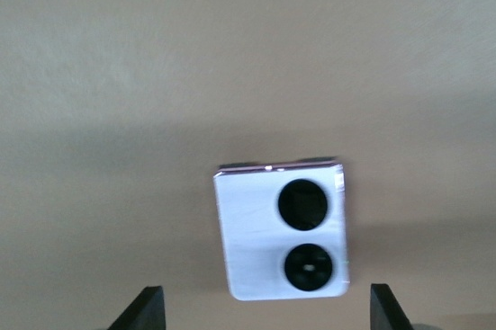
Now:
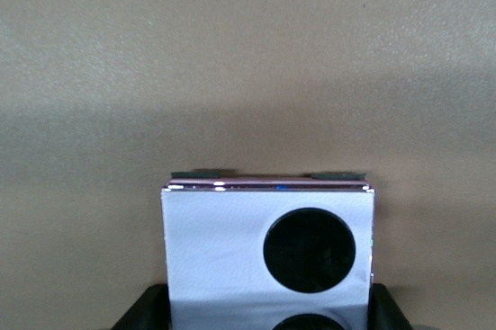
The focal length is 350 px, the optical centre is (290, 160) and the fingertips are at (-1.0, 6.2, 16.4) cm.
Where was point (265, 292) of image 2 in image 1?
[279, 232]
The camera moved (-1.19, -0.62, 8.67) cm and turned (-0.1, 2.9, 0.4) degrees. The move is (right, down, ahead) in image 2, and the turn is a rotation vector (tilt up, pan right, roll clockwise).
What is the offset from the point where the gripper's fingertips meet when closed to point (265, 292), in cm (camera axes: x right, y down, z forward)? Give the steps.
In image 1: (279, 232)
Lens distortion: small
Corrected for the turn = (279, 232) rotated by (0.1, -2.9, -0.4) degrees = (262, 232)
Disparity in y = 232 - 292 = -60 px
Pixels from centre = 232 - 160 = 72 px
Depth = (focal length × move down - pixels from centre × move ahead) / disparity = (350 × (-0.62) - 72 × 8.67) / (-60) = (-217 - 624.24) / (-60) = -841.24 / (-60) = 14.0 cm
Right of the camera = (x - centre x) × depth / focal length = (265 - 290) × 14.0 / 350 = -1.0 cm
Down from the camera = (y - centre y) × depth / focal length = (292 - 160) × 14.0 / 350 = 5.3 cm
From the fingertips = (right, down, depth) - fingertips = (-1.0, 5.3, 14.0) - (-1.0, 6.2, 16.4) = (0.0, -0.9, -2.4) cm
Would the fingertips close on that exact spot? maybe
